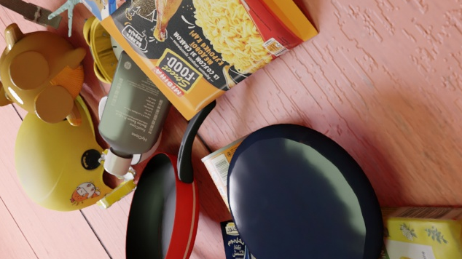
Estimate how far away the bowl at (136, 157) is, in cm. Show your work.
Endpoints: (97, 105), (156, 148)
True size ≈ 11.0 cm
Apparent size = √((156 - 97)² + (148 - 105)²) = 73 px
Focal length ≈ 670 px
Distance = focal length · true size / apparent size = 670 · 11.0 / 73 = 101.0 cm
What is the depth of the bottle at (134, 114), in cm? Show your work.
Endpoints: (147, 76), (110, 174)
True size ≈ 14.4 cm
Apparent size = √((147 - 110)² + (174 - 76)²) = 105 px
Distance = focal length · true size / apparent size = 670 · 14.4 / 105 = 91.9 cm
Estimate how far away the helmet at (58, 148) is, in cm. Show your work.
Endpoints: (32, 113), (64, 211)
True size ≈ 19.5 cm
Apparent size = √((64 - 32)² + (211 - 113)²) = 103 px
Distance = focal length · true size / apparent size = 670 · 19.5 / 103 = 126.8 cm
